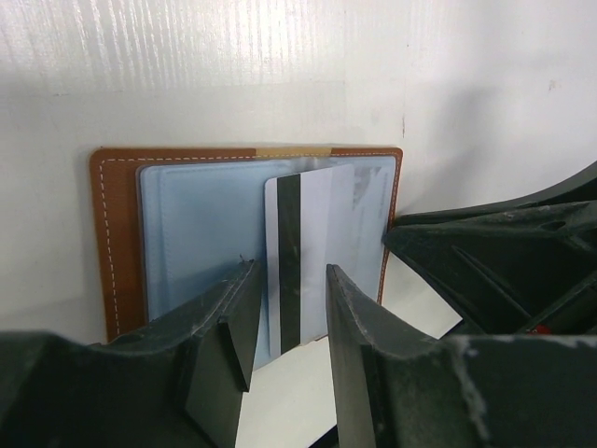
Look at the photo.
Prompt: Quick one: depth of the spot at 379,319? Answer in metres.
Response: 0.088m.

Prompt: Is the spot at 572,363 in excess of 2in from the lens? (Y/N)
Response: N.

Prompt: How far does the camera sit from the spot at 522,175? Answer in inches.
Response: 13.3in.

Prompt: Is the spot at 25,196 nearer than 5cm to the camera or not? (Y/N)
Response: N.

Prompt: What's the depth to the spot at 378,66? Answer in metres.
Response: 0.176m.

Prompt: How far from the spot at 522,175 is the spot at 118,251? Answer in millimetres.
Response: 351mm.

